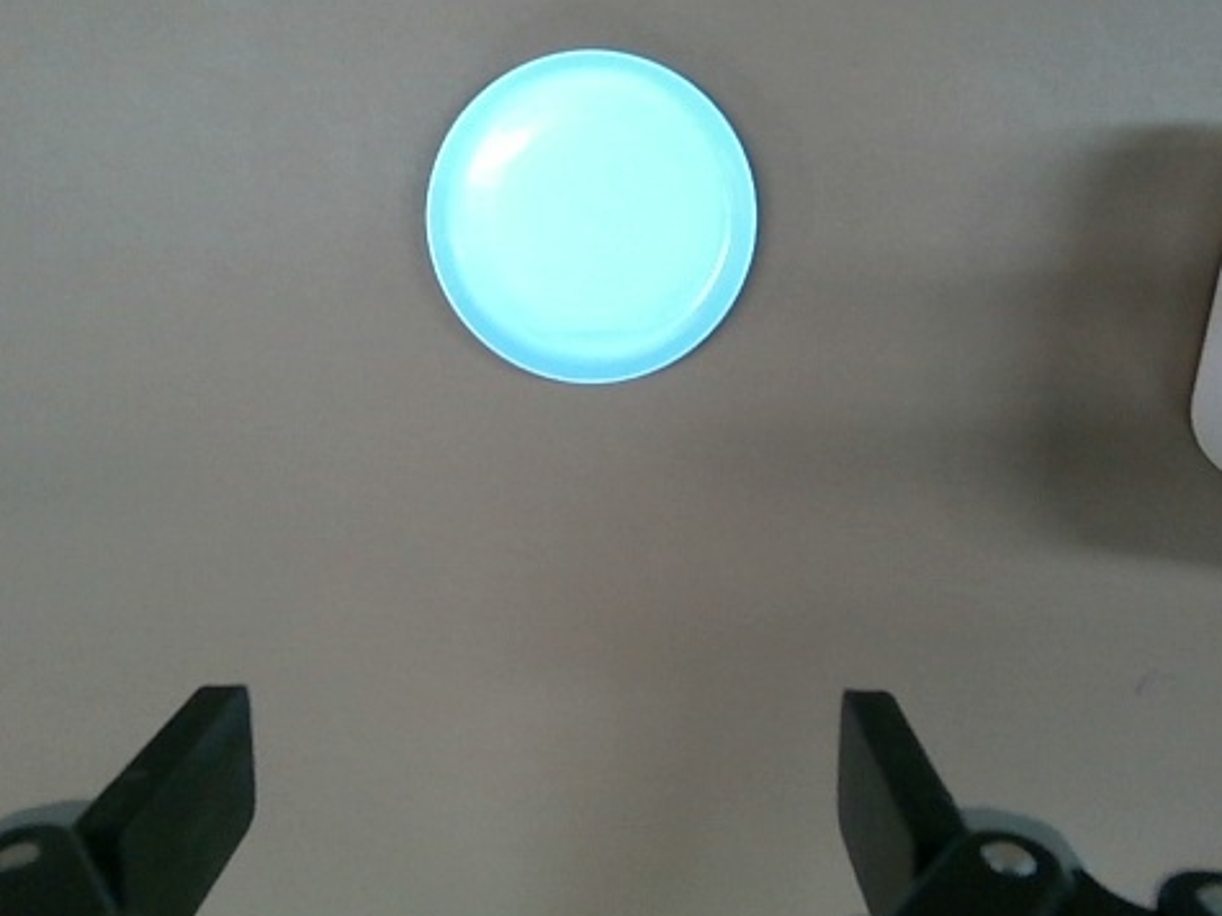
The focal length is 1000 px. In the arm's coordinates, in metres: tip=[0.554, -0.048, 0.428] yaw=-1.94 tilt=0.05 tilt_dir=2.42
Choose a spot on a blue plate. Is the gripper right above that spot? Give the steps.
Blue plate: at (590, 191)
Spot straight below the gripper: (603, 376)
Offset right in the image ≈ -0.005 m
Offset up in the image ≈ 0.105 m
Image right, in the arm's axes = (cos(yaw), sin(yaw)) = (cos(-1.94), sin(-1.94)) = (-0.361, -0.933)
Image up, in the arm's axes = (-sin(yaw), cos(yaw)) = (0.933, -0.361)
Move = offset right * image right + offset up * image up = -0.005 * (-0.361, -0.933) + 0.105 * (0.933, -0.361) = (0.100, -0.033) m
Target = tip + move = (0.554, -0.048) + (0.100, -0.033) = (0.654, -0.081) m
Distance to move = sqrt(0.100^2 + (-0.033)^2) = 0.105 m
Lined up (within 0.02 m)? 0.105 >= 0.02, so no
